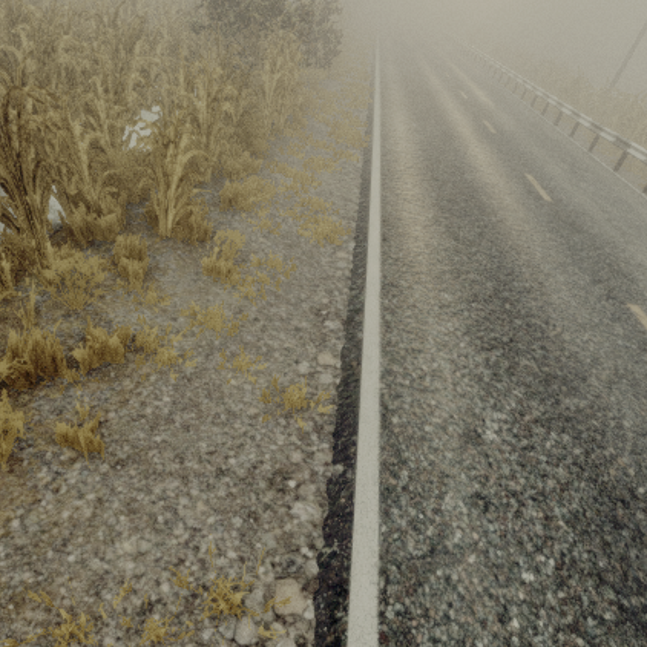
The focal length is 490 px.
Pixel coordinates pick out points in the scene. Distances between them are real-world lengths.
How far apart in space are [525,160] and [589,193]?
2045 millimetres

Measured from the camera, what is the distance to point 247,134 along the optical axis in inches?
360

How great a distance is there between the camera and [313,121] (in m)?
12.6

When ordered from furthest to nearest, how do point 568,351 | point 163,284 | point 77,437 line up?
point 568,351 → point 163,284 → point 77,437

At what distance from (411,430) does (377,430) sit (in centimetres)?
29

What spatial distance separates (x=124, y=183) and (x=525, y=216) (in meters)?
6.88

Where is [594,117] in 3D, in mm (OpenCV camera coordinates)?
(12084, -9247, 22916)

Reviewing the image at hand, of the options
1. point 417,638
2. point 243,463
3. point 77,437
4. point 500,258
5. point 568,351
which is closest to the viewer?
point 417,638

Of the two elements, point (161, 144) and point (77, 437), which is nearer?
point (77, 437)

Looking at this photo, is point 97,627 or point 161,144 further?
point 161,144

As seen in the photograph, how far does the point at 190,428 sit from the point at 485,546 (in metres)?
2.26

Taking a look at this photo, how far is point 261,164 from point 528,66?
29112 mm

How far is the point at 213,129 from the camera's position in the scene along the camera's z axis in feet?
24.1

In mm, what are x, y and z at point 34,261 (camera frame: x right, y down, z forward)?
(-3058, -653, 5018)

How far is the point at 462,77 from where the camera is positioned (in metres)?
26.2

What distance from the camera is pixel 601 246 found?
881cm

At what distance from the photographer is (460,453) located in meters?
3.98

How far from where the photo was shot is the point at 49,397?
12.0 ft

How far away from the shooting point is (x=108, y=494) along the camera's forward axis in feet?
10.3

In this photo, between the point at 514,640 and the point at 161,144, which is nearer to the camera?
the point at 514,640

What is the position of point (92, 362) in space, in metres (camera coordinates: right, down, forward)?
(-1.93, 0.33, 3.98)

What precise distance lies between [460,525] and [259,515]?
1.39 m

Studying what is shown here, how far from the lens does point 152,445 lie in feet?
11.6
